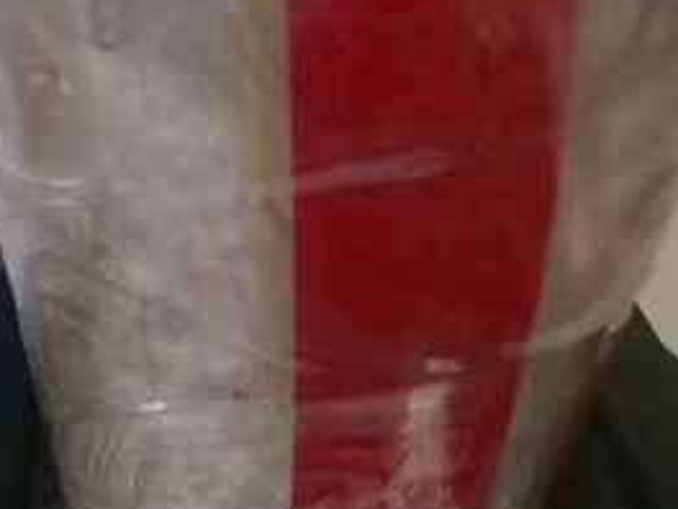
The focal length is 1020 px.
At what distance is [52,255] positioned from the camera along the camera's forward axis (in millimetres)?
66

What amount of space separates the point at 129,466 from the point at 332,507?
0.013 m

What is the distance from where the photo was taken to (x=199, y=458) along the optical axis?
0.216 feet

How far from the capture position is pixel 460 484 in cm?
6.8

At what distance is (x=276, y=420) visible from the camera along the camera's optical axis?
64 mm

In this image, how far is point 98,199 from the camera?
6.4cm

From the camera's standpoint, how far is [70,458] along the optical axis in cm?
6.8

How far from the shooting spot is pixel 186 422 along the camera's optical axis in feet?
0.212

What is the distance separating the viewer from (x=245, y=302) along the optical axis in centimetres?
6.3

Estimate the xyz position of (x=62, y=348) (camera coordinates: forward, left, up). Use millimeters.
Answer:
(65, 18, -6)

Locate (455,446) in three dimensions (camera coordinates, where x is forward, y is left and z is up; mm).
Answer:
(67, -7, -12)

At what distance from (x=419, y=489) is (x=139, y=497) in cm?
1.8

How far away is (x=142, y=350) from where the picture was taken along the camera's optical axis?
0.208 ft

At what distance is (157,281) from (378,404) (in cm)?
1.5

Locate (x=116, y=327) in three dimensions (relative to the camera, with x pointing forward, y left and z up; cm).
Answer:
(6.4, 1.4, -0.5)
